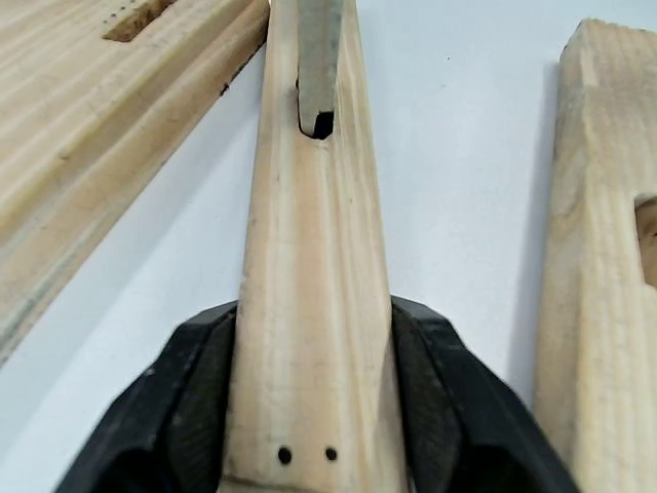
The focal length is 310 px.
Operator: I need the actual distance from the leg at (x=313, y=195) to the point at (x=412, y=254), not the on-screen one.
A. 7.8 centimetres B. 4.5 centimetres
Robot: B
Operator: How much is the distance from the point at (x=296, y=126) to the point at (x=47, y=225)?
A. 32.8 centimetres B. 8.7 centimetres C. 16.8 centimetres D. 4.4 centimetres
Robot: B
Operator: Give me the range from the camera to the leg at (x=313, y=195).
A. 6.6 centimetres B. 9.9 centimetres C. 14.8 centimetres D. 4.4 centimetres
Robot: B
